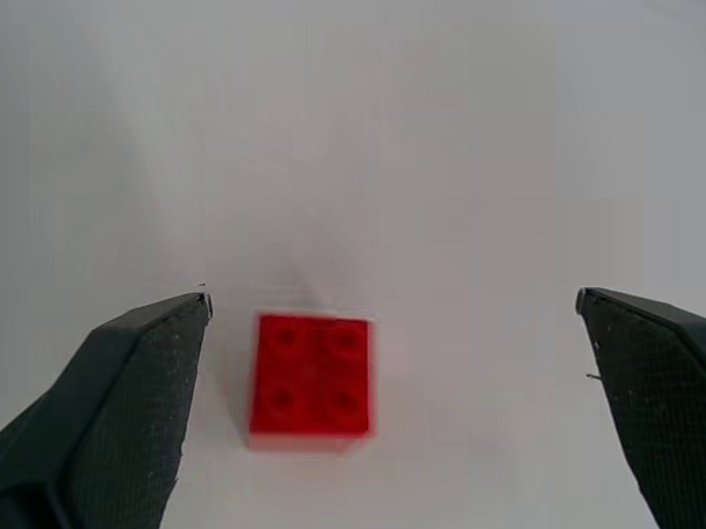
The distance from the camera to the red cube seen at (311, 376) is 138 millimeters.
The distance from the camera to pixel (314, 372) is 139 millimeters.
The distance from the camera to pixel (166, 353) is 84 millimeters.
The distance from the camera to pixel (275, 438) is 140 millimeters.
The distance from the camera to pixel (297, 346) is 142 millimeters.
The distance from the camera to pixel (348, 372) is 142 millimeters.
